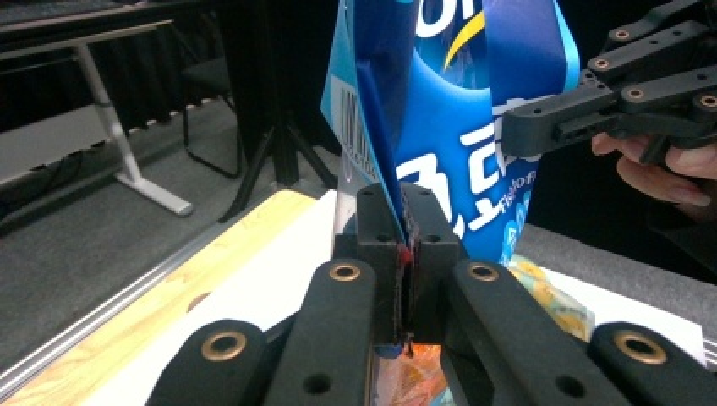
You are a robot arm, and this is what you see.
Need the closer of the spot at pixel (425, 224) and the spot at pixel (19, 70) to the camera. spot at pixel (425, 224)
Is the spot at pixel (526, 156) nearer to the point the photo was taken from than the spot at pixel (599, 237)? Yes
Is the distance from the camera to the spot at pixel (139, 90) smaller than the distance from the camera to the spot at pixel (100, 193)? No
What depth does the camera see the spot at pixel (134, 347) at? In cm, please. 40
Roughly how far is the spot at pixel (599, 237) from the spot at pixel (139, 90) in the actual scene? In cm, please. 229
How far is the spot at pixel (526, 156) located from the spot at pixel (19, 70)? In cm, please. 182
